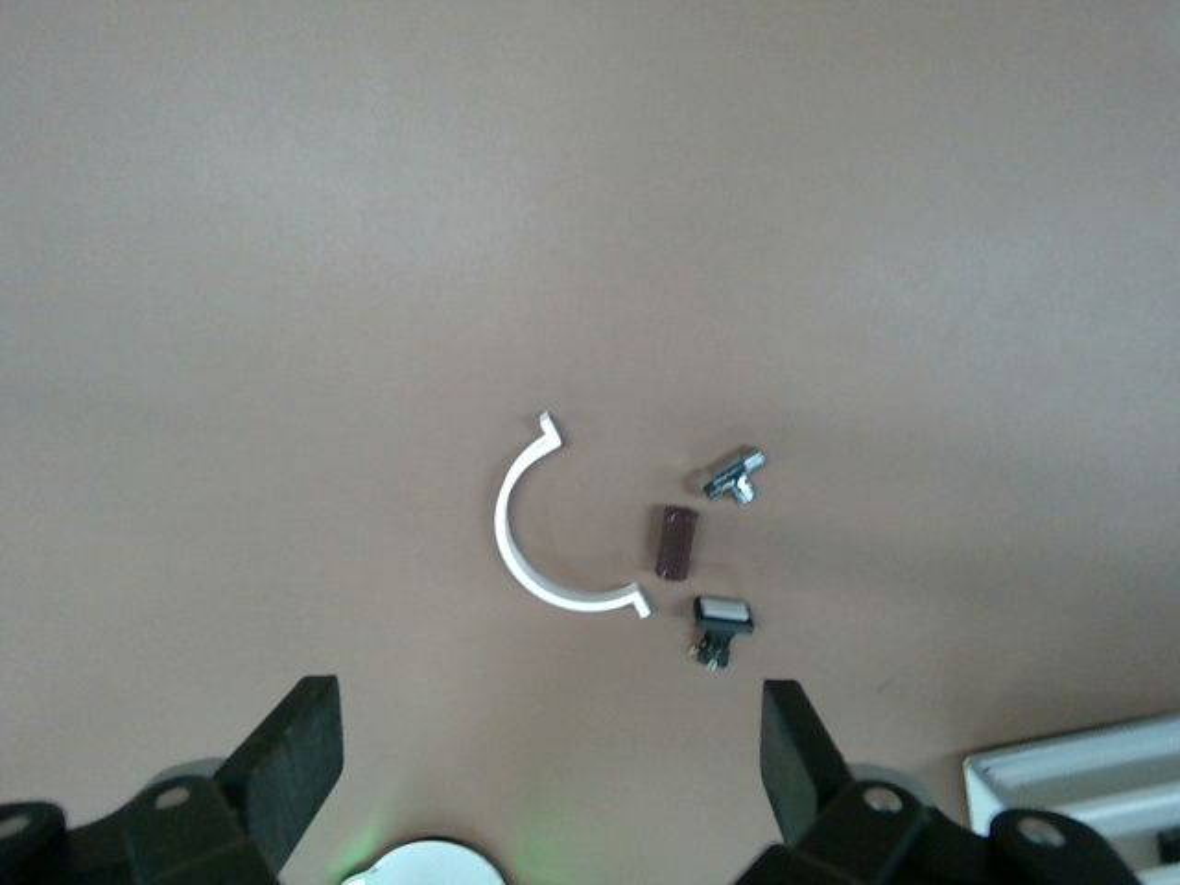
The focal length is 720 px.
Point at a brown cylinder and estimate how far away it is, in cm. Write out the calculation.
Location: (677, 533)
Edges: (669, 580), (682, 507)
Apparent span = √((682 − 669)² + (580 − 507)²) = 74 px
Actual span ≈ 6.5 cm
Depth = focal length × actual span / apparent span = 720 × 6.5 / 74 = 63.2 cm
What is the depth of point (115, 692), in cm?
67.0
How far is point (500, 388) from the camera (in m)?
0.610
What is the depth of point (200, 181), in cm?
57.1
